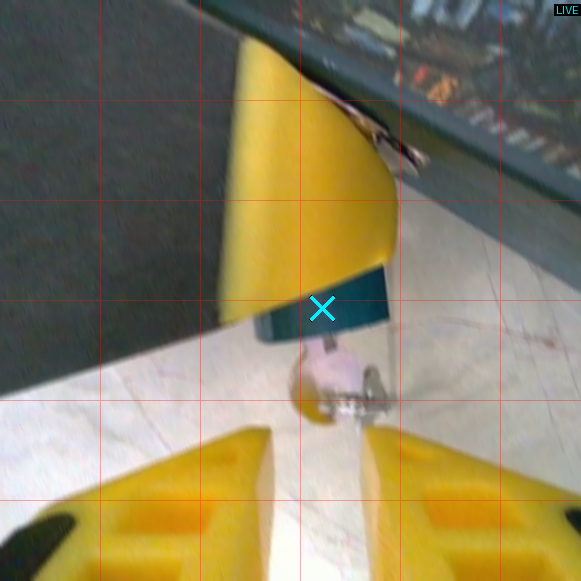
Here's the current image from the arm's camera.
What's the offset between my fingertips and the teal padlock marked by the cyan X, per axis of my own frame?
0 cm right; 3 cm up; 1 cm forward.
